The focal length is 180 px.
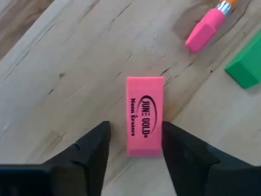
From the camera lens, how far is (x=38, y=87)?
0.322 feet

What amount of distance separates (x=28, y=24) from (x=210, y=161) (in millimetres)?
109

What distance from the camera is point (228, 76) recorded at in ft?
0.355

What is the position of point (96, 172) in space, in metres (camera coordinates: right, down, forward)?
(-0.013, 0.029, 0.067)

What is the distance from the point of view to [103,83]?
0.333ft

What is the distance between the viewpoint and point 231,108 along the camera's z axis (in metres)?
0.111

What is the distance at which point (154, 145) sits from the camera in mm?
102

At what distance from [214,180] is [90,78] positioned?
0.076 m

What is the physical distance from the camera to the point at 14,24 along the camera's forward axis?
9.3 centimetres

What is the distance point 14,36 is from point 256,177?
0.119m

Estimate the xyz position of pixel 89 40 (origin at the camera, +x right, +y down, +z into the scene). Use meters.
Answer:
(-0.023, -0.032, 0.098)

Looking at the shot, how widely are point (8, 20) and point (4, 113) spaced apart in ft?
0.171

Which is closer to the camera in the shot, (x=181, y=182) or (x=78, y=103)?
(x=181, y=182)

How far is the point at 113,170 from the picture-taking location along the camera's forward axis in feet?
0.359

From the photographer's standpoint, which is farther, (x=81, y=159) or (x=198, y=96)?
(x=198, y=96)

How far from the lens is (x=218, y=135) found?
113 millimetres

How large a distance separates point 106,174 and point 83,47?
7.8cm

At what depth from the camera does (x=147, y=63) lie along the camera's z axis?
4.03 inches

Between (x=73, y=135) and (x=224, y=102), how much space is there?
0.309 feet

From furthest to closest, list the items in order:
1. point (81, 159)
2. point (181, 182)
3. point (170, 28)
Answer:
point (170, 28) > point (181, 182) > point (81, 159)

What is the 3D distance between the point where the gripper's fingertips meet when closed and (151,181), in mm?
35

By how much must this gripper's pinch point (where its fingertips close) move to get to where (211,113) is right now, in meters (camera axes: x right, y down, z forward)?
(0.045, -0.011, 0.001)

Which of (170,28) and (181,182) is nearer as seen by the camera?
(181,182)

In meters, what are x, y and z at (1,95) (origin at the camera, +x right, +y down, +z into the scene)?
(-0.074, -0.002, 0.097)

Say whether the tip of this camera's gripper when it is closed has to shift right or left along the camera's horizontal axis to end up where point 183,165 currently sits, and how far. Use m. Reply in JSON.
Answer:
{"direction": "right", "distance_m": 0.018}

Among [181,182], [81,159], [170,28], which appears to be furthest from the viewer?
[170,28]

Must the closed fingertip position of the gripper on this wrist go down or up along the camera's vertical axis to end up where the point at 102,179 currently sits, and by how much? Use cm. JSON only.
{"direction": "down", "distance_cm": 1.9}
